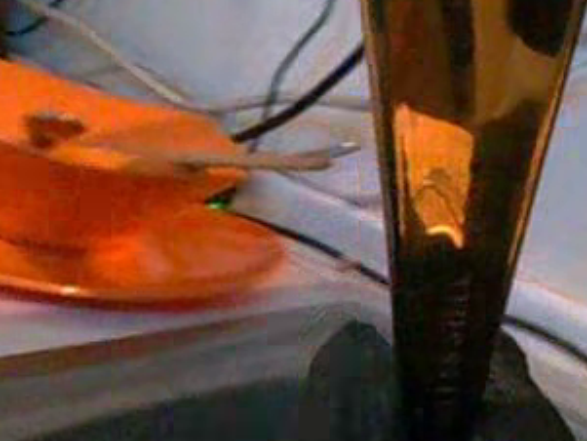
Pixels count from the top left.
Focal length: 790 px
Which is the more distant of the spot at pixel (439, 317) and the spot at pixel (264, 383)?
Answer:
The spot at pixel (264, 383).
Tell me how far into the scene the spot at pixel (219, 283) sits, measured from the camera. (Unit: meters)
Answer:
0.360 m.
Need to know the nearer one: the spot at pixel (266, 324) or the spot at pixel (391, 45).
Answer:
The spot at pixel (391, 45).
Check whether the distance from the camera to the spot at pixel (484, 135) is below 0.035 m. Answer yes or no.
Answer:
No.
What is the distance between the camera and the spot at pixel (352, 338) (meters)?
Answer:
0.084 m.
